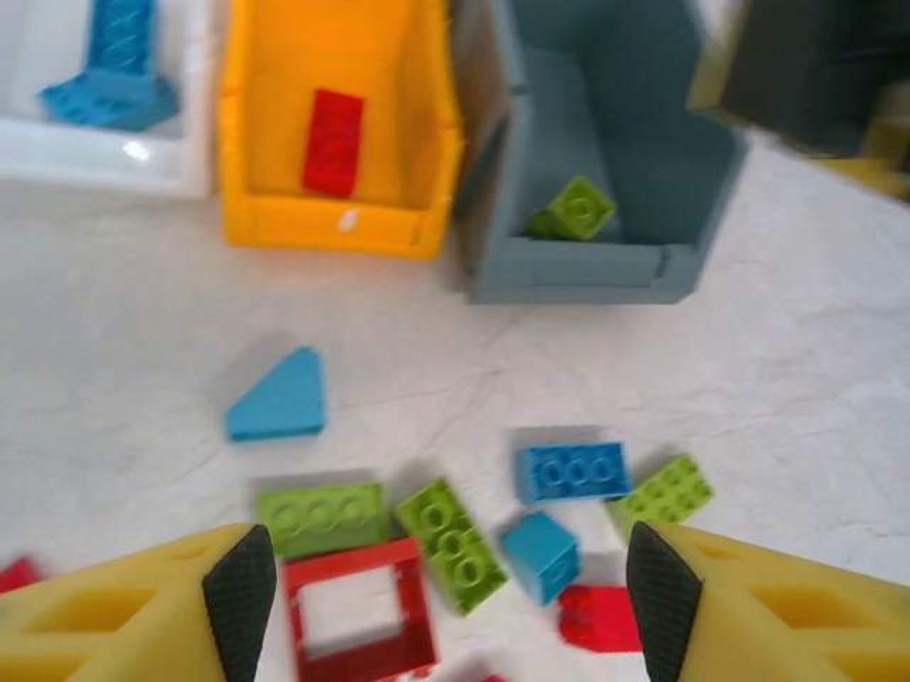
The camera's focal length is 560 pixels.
Seen from the wrist camera, the white bin blue bricks sit off the gripper axis vertically, at 7 centimeters up.
Seen from the wrist camera, the red brick sits off the gripper axis vertically, at 3 centimeters up.
The forward offset of the white bin blue bricks from the gripper's fingertips along the gripper's axis is 25 centimeters.
Laterally, the white bin blue bricks lie away from the gripper tips by 17 centimeters to the left.
The approach-axis offset between the TCP and the red brick is 29 centimeters.
Measured left/right from the fingertips, the red brick sits 7 centimeters to the left.
